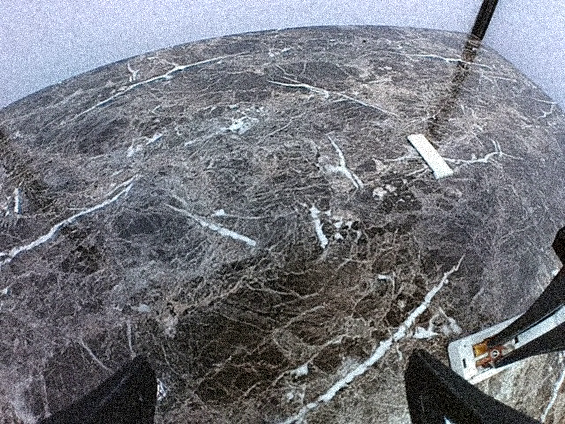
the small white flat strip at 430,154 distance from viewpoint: 29.8 cm
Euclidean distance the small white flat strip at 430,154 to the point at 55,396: 41.4 cm
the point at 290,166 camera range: 28.1 cm
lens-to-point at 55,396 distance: 15.5 cm
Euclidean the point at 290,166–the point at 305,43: 27.6 cm
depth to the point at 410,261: 23.0 cm
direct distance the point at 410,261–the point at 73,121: 41.1 cm
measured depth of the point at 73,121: 31.8 cm
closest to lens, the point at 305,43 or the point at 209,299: The point at 209,299
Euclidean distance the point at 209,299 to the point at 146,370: 12.2 cm
